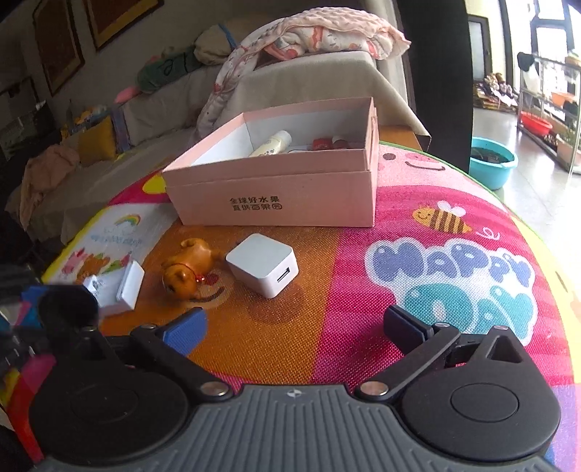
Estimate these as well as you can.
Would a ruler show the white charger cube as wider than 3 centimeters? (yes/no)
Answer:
yes
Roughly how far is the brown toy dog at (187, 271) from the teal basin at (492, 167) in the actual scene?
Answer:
My estimate is 132 centimeters.
